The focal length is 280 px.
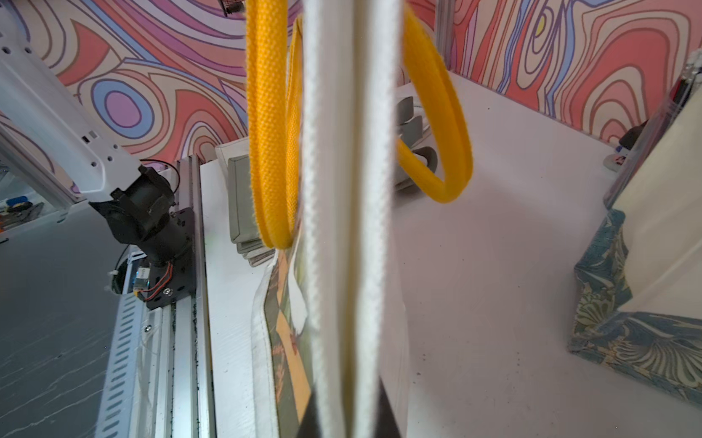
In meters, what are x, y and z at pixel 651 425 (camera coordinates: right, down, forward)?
(0.266, 0.170, 0.252)

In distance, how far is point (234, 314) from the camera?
39.5 centimetres

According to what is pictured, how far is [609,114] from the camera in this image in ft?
1.661

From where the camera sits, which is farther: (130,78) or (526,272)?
(130,78)

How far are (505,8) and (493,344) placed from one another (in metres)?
0.657

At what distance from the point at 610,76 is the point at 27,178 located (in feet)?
3.750

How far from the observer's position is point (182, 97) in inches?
25.06

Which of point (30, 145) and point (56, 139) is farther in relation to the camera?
point (30, 145)

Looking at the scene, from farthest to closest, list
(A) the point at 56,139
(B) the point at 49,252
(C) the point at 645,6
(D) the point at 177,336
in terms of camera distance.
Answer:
(B) the point at 49,252, (C) the point at 645,6, (D) the point at 177,336, (A) the point at 56,139

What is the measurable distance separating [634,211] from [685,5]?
35.4 centimetres

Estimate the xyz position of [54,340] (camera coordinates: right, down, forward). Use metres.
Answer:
(-0.432, 0.165, 0.412)

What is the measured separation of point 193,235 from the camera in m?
0.504

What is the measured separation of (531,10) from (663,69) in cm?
25.4

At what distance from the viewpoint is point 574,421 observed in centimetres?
26.2

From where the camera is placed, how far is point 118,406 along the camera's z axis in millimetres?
337

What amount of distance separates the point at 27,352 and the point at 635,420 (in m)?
0.735

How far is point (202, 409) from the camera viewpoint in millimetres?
322

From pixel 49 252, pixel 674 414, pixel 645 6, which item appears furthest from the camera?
pixel 49 252

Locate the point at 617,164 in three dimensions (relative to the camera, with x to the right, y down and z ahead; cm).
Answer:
(42.3, -8.1, 44.8)

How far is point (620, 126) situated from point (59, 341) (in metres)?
0.957

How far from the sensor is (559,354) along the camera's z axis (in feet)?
0.979

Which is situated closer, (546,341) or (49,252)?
(546,341)

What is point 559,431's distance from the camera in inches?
10.19
